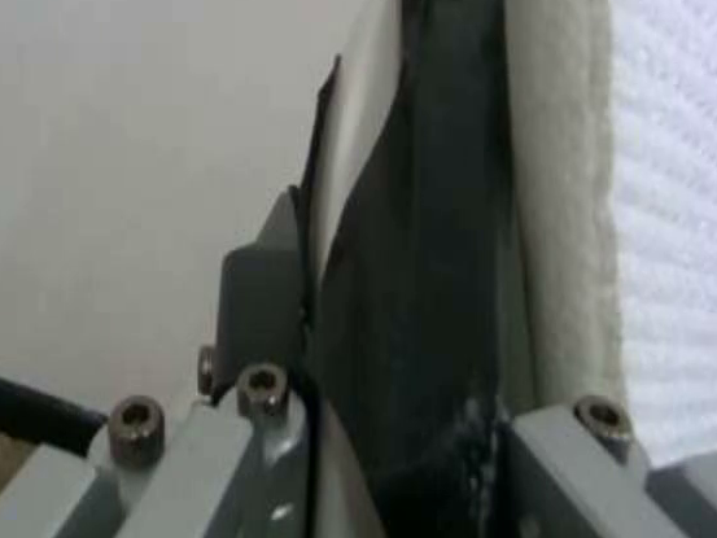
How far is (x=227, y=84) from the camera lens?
0.450 m

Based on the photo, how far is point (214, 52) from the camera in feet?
1.427

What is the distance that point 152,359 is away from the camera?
0.590 m

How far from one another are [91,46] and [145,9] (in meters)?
0.045

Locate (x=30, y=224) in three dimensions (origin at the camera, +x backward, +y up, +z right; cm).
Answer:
(-49.0, 2.7, -26.8)

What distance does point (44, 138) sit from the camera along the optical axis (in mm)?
450

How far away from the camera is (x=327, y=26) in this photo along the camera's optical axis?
43.8 centimetres

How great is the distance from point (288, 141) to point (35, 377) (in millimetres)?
318

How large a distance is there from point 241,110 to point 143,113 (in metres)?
0.073

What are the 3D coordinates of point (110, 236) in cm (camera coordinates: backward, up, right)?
(-50.7, 2.0, -20.5)

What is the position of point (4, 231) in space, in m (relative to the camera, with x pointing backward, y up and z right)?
(-0.489, 0.023, -0.291)

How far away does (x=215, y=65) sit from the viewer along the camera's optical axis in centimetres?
44.0

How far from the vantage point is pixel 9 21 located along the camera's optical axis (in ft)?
1.317

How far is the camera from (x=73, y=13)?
40.5cm

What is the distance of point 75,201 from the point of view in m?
0.485
